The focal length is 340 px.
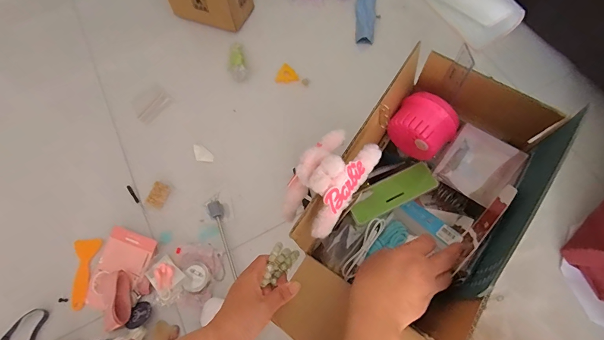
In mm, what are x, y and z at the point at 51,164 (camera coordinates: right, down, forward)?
(-1438, -31, 1923)

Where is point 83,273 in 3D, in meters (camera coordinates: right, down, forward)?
(-0.396, 0.188, 0.608)

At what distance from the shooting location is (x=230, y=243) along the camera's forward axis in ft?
2.04

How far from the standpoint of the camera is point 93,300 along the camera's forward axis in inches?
23.28

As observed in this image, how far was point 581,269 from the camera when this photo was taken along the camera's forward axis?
56.9 cm

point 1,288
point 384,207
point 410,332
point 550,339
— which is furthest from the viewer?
point 1,288

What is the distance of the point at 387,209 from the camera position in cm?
49.7

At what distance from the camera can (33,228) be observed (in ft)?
6.65

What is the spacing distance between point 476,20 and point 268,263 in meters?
0.70

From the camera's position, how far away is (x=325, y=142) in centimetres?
37.5

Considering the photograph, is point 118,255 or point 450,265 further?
point 118,255

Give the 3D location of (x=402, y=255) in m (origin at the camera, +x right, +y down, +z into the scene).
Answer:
(0.107, 0.091, 0.358)

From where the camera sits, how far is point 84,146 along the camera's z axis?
196.2cm

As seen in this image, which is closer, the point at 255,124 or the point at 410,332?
the point at 410,332

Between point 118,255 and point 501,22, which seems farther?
point 501,22

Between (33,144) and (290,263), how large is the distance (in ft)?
6.54

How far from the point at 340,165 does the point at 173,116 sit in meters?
0.50

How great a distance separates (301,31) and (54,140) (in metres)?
1.72

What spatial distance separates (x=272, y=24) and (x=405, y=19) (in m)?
0.30

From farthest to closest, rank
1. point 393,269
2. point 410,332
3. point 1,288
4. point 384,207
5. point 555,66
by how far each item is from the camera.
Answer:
point 1,288, point 555,66, point 384,207, point 410,332, point 393,269

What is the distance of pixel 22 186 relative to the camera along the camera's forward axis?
6.266ft

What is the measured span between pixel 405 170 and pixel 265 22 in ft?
1.59

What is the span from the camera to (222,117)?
717 mm
